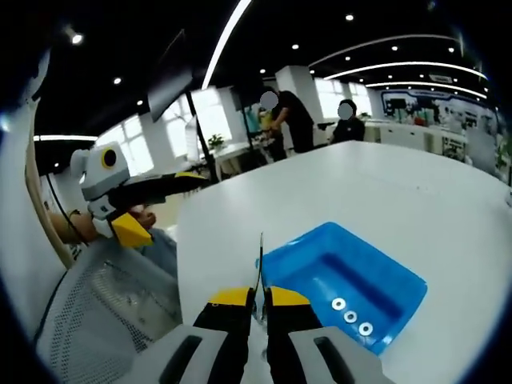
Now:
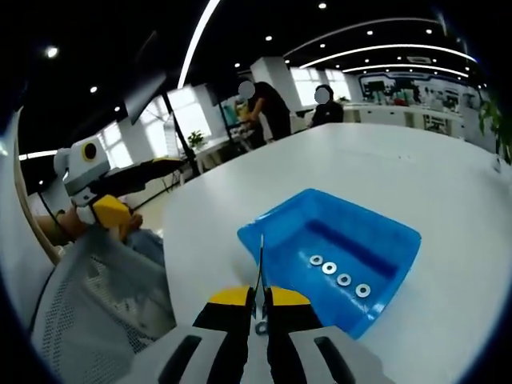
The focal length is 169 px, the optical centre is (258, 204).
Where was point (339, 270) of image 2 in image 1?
[347, 307]
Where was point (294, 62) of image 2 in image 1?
[319, 73]
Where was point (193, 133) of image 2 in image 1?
[214, 135]
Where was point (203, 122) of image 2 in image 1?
[225, 126]
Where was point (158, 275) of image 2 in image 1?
[169, 284]
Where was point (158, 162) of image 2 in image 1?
[179, 178]
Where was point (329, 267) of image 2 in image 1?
[338, 303]
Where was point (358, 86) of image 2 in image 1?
[380, 101]
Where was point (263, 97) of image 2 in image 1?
[287, 106]
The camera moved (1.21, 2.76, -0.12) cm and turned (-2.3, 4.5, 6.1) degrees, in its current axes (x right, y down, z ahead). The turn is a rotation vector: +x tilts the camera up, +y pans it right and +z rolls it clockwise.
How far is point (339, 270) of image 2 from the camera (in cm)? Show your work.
In image 1: (347, 307)
Lens distortion: too large to triangulate
Depth by eye ≈ 16.1 cm
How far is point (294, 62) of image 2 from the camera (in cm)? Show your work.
In image 1: (319, 73)
Lens distortion: too large to triangulate
Depth by eye ≈ 351.4 cm
